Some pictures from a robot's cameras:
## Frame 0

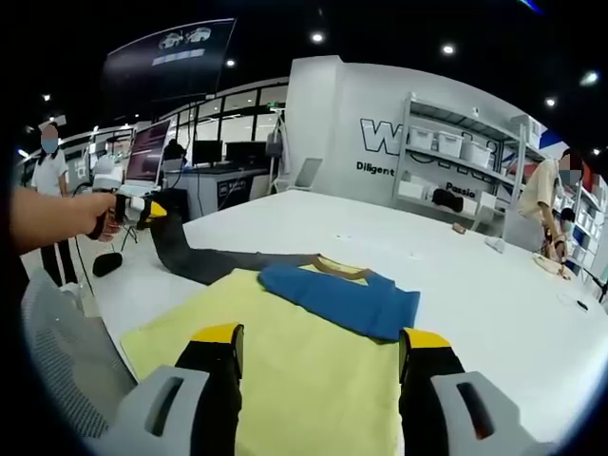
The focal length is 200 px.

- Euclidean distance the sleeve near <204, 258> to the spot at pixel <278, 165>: 98.2in
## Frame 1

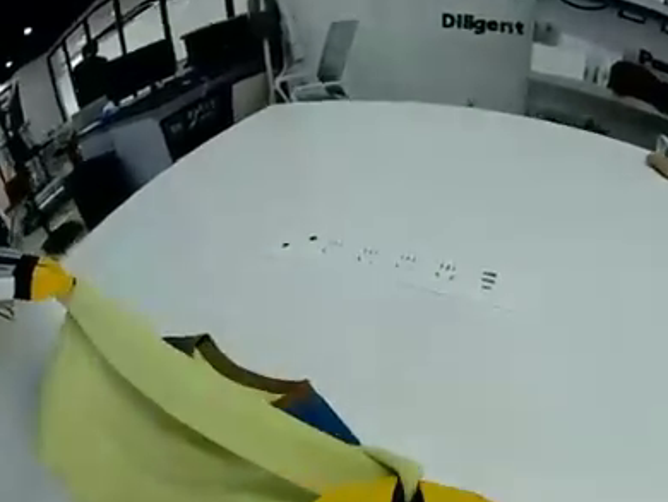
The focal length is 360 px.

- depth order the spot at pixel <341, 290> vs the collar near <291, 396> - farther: the spot at pixel <341, 290>
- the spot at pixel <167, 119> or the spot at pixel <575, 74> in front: the spot at pixel <575, 74>
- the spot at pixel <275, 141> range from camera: 28.6in
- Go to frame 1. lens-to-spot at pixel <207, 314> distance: 13.9in
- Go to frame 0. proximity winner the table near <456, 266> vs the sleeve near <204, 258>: the sleeve
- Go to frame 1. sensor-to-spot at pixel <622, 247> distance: 13.1in
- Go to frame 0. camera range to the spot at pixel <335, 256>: 19.2in
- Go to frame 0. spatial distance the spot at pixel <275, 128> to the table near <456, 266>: 104.3in
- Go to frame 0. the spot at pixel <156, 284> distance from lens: 11.4in
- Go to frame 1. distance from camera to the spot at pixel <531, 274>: 12.6in
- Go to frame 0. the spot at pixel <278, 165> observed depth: 103.8in
